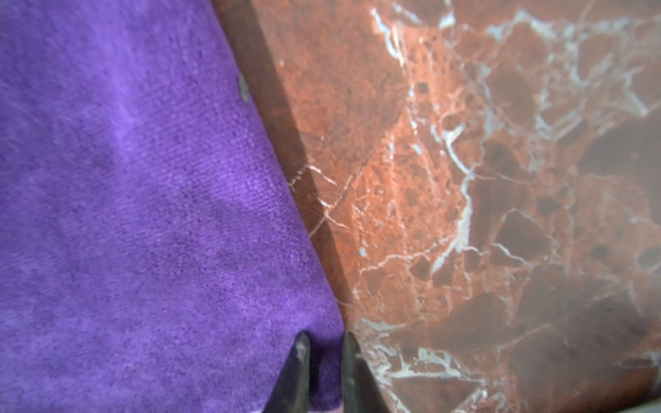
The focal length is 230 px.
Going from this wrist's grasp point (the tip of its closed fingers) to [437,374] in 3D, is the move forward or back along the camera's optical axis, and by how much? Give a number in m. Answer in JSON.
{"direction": "forward", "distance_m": 0.019}

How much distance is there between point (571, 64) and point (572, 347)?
0.123 m

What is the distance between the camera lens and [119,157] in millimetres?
67

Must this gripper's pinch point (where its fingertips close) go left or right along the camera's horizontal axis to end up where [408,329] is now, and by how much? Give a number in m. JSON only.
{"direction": "right", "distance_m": 0.039}

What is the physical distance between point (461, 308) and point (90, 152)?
0.142 meters

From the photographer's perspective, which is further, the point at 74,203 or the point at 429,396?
the point at 429,396

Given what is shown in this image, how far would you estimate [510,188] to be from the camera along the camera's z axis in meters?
0.084

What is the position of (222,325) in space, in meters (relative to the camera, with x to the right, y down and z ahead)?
(-0.037, 0.041, 0.087)

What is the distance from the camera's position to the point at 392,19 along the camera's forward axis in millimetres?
65

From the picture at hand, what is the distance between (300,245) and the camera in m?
0.079

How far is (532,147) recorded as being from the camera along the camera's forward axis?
0.080 metres

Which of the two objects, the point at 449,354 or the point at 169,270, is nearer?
the point at 169,270

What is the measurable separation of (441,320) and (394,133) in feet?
0.260

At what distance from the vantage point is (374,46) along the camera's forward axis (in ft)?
0.218

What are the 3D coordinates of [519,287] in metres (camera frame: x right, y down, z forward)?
(0.085, 0.032, 0.099)

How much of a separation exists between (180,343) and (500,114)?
137mm

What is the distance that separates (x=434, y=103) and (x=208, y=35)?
0.066m

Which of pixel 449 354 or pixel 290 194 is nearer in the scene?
pixel 290 194

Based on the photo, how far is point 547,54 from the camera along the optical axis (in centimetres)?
7.1

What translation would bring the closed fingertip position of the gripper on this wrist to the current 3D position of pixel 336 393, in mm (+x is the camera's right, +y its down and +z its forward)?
(7, 20, 0)

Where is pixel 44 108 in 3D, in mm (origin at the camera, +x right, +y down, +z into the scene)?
(-74, -25, 62)

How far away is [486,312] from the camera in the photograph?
0.103 m

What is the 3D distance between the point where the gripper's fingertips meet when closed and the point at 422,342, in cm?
4.9

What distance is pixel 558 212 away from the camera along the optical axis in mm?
89
